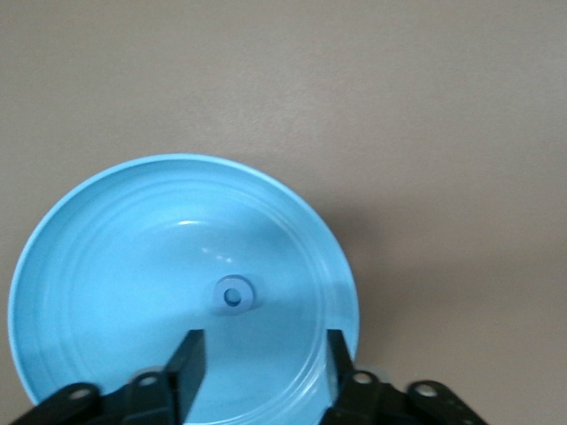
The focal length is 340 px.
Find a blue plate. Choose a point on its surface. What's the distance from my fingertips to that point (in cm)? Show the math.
Where the fingertips would meet: pixel (264, 346), depth ~ 16.4 cm
Blue plate: pixel (88, 266), depth ~ 20.2 cm
Ahead = object depth - fingertip depth = 20.2 - 16.4 = 3.8 cm
Right of the fingertips ~ -10.7 cm
Down from the fingertips ~ -3.3 cm
Straight-line distance = sqrt(ahead**2 + right**2 + down**2) = sqrt(3.8**2 + (-10.7)**2 + (-3.3)**2) = 11.8 cm
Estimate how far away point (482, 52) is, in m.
0.209
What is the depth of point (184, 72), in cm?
20.1
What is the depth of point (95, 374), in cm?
20.9
